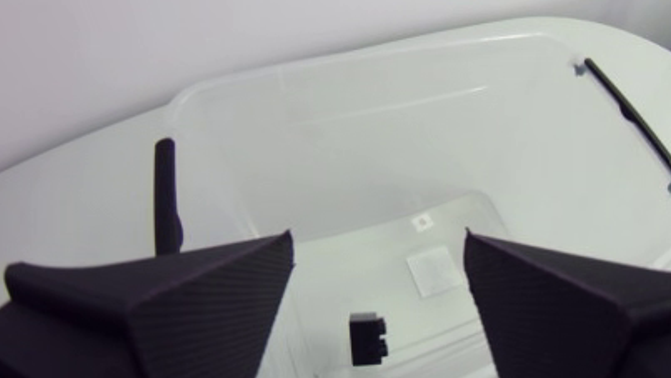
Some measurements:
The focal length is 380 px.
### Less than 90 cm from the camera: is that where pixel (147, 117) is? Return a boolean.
True

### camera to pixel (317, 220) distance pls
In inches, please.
~12.7 in.

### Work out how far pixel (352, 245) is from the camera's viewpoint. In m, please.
~0.342 m.

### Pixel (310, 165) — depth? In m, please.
~0.266 m.

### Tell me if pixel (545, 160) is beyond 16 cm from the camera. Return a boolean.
True

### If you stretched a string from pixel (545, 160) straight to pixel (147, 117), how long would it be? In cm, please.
~45.0 cm.

